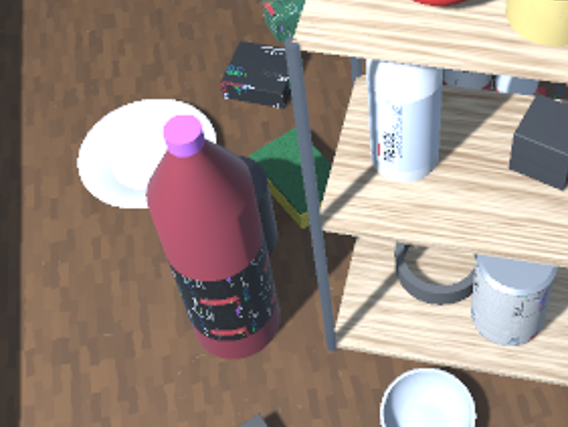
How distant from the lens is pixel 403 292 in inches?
38.36

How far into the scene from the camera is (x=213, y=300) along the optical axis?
86.4 cm

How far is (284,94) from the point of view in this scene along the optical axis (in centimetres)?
112.1

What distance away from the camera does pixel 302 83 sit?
2.048ft

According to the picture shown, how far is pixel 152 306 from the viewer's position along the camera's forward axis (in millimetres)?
1007

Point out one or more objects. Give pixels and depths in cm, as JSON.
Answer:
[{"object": "bowl", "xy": [427, 415], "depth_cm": 90.6}]

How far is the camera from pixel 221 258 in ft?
2.651

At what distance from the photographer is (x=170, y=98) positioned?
116.4 centimetres

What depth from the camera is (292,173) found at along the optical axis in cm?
104.0

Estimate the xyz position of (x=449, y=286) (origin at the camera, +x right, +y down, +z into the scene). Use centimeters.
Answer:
(16.6, 7.3, 94.5)

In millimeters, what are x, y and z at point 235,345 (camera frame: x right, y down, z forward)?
(-46, 125, 938)
